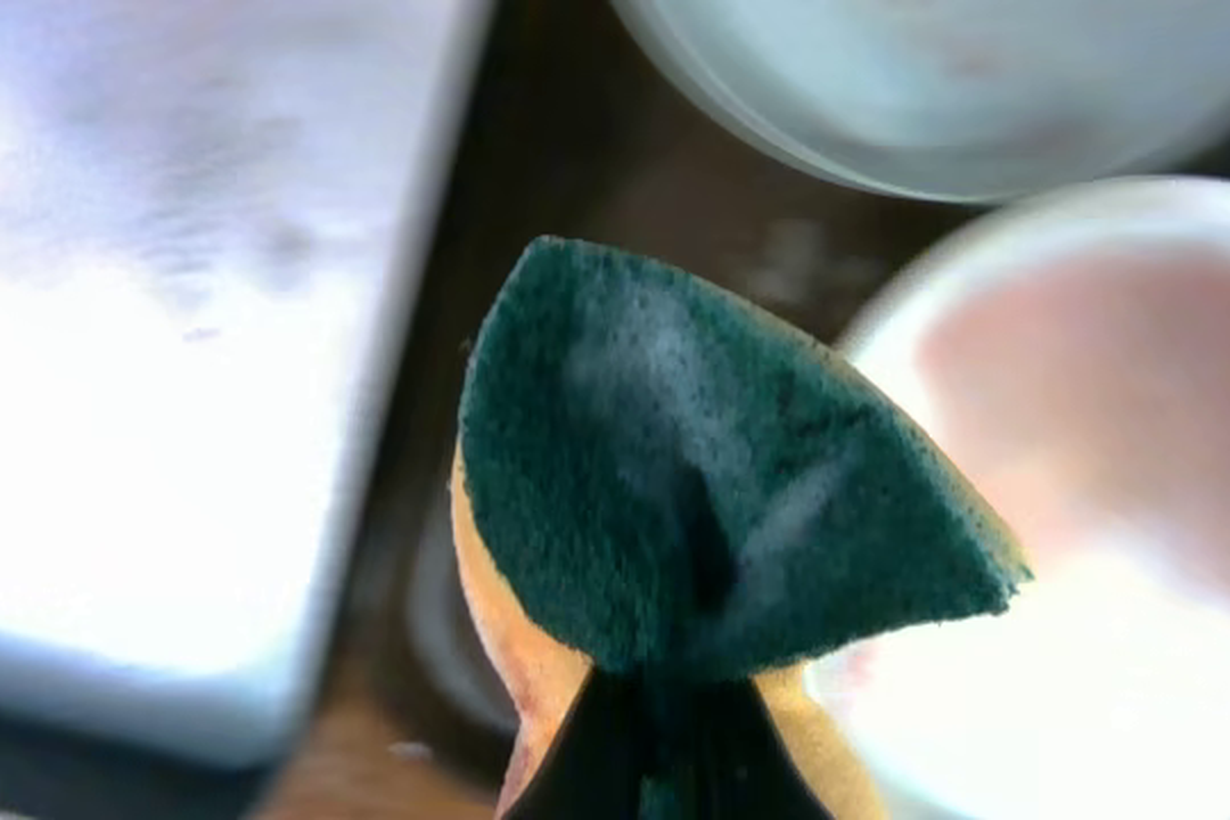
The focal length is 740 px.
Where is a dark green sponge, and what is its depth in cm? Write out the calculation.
Position in the image: (732, 522)
Edges: (471, 366), (912, 623)
Span in the image = sqrt((912 - 471)^2 + (623 - 366)^2) = 510 px
Physical span: about 5.5 cm
Depth = focal length * physical span / span in the image = 740 * 5.5 / 510 = 8.0 cm
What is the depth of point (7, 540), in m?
0.179
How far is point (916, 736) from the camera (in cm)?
19.4
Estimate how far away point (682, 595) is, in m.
0.076
